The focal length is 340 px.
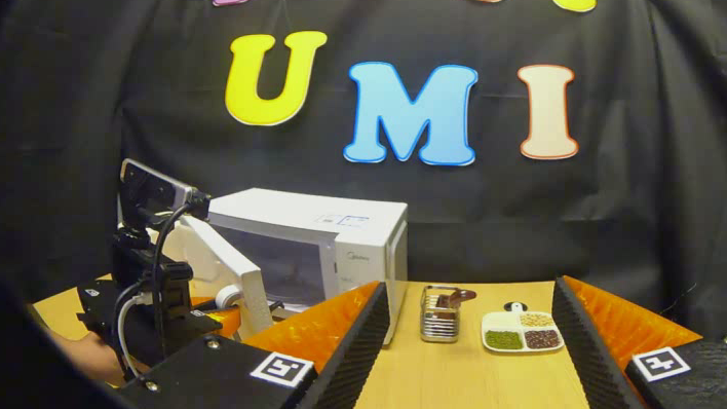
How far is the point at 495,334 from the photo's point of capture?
53.4 centimetres

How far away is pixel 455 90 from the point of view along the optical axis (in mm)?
786

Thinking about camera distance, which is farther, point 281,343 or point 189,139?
point 189,139

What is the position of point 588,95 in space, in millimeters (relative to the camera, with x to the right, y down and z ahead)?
(611, -334, 696)

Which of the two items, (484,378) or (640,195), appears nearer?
(484,378)

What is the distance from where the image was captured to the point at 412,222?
0.859 metres

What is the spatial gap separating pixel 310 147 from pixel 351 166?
13.1 cm

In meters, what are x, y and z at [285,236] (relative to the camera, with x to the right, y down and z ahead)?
(-0.132, 0.064, 0.544)

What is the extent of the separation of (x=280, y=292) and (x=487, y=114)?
0.701 m

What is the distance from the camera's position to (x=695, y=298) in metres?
0.472

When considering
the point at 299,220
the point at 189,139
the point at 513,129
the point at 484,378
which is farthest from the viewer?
the point at 189,139

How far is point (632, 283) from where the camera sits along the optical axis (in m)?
0.685

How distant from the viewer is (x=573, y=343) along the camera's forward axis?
0.105 m

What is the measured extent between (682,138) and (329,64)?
100.2 centimetres

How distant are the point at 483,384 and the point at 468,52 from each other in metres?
0.869

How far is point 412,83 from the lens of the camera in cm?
80.6

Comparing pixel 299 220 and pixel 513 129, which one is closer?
pixel 299 220

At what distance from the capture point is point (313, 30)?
0.836 meters

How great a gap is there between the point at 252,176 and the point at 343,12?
0.596 meters

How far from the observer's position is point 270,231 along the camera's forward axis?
54.8 centimetres

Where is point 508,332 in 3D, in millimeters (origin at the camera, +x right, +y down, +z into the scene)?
(246, 285, 534)

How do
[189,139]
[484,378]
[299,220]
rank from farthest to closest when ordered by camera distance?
[189,139]
[299,220]
[484,378]

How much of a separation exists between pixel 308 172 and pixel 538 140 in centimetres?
63.3
